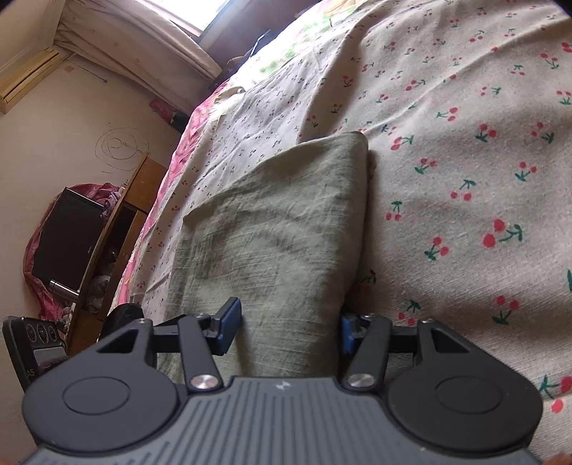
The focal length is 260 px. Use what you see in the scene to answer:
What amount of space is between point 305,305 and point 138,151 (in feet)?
7.77

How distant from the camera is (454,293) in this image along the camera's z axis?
0.09 m

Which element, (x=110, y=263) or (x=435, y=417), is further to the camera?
(x=110, y=263)

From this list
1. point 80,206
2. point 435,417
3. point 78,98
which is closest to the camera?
point 435,417

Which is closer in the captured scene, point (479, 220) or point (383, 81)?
point (479, 220)

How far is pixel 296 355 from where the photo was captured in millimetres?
107

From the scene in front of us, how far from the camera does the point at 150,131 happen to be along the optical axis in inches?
82.65

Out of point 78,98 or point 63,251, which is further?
point 78,98

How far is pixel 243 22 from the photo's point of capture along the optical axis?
1517 mm

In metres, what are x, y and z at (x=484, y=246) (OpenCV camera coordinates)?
(0.084, 0.003, 0.086)

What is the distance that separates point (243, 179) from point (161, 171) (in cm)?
152.1

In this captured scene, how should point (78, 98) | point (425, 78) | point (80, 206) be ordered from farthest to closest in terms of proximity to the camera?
1. point (78, 98)
2. point (80, 206)
3. point (425, 78)

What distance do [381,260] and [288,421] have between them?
9.8cm

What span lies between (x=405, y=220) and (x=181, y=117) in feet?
8.46

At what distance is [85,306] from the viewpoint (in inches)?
40.88

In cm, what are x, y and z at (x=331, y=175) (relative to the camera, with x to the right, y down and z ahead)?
(3.0, -4.0, 15.8)

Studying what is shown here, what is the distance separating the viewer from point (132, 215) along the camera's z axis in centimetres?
133.7

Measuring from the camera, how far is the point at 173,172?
3.066 feet

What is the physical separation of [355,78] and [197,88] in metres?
2.19

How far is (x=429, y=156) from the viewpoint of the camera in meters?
0.12

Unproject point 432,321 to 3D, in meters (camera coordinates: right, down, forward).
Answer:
(0.058, 0.031, 0.087)

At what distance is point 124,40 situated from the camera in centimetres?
155.4

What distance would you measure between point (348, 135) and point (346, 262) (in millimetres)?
91
